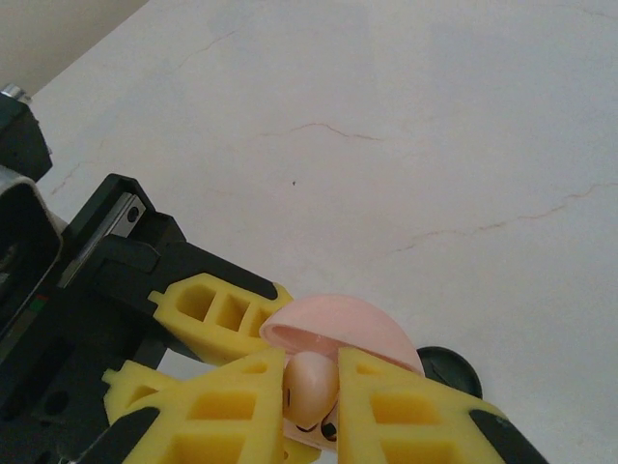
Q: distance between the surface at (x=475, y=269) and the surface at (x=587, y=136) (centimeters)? 14.4 cm
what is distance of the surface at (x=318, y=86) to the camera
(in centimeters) 39.1 cm
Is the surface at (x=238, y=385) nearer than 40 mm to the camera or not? nope
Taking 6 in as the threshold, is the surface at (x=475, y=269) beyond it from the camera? yep
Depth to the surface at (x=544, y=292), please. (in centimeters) 24.5 cm
